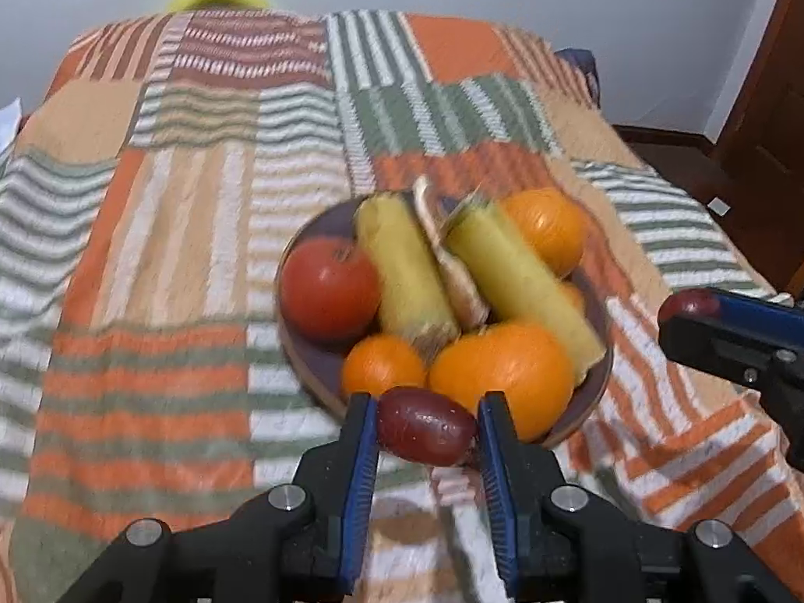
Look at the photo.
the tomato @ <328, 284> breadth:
49 millimetres
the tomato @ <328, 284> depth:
213 millimetres
